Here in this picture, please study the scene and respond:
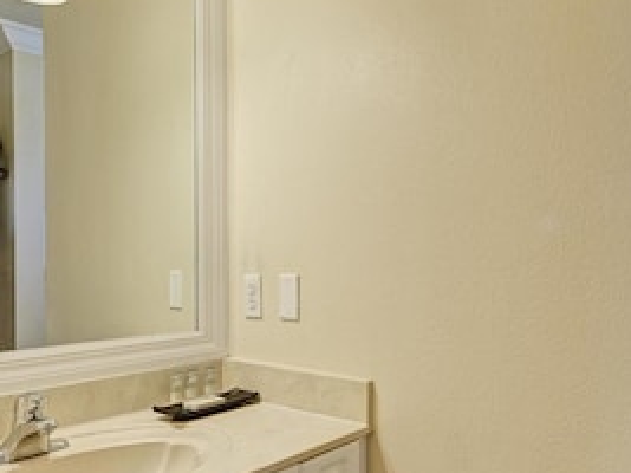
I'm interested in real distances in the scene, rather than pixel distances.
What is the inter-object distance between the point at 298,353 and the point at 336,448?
308 mm

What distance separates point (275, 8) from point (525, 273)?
3.28 ft

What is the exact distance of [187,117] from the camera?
1747 millimetres

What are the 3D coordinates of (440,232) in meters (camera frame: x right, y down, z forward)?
(0.27, -0.01, 1.16)

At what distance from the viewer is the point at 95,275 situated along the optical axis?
5.49ft

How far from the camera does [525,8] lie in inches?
40.1

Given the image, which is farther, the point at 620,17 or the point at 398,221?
the point at 398,221

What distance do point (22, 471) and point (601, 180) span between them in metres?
1.23

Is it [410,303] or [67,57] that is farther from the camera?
[67,57]

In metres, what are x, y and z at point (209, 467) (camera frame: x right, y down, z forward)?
(-0.18, 0.44, 1.17)

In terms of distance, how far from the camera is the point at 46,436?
1.33 m

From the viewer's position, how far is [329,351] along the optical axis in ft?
4.65

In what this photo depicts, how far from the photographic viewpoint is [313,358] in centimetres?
146

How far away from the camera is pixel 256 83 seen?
164 cm

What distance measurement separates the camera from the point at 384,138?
1285 mm

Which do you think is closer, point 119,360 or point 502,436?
point 502,436

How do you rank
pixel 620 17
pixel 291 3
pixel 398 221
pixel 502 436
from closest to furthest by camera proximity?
1. pixel 620 17
2. pixel 502 436
3. pixel 398 221
4. pixel 291 3

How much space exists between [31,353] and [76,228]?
0.34 meters

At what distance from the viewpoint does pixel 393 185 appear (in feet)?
4.14

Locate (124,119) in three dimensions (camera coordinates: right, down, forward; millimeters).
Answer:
(-474, -313, 1760)

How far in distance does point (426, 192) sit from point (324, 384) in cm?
54

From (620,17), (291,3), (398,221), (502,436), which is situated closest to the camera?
(620,17)

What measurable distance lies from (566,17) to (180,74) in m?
1.13
